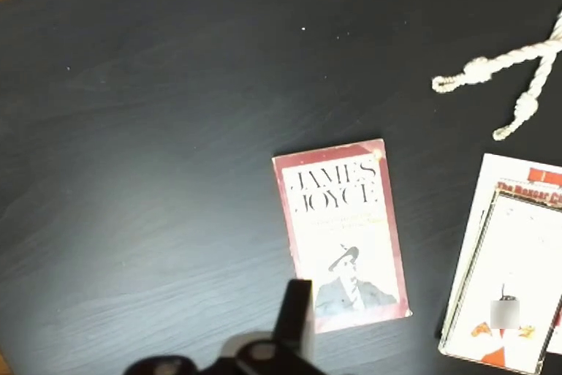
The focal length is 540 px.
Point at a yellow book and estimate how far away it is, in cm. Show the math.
Pixel: (340, 234)
Edge pixels: (327, 146), (360, 325)
Size in the image = sqrt((360 - 327)**2 + (325 - 146)**2) = 182 px
Physical size ~ 18.6 cm
Distance from the camera = focal length * physical size / size in the image = 540 * 18.6 / 182 = 55.2 cm
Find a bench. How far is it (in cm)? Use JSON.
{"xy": [125, 161], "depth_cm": 50.3}
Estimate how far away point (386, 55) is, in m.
0.500
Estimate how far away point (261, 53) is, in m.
0.490
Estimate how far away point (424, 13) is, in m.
0.493
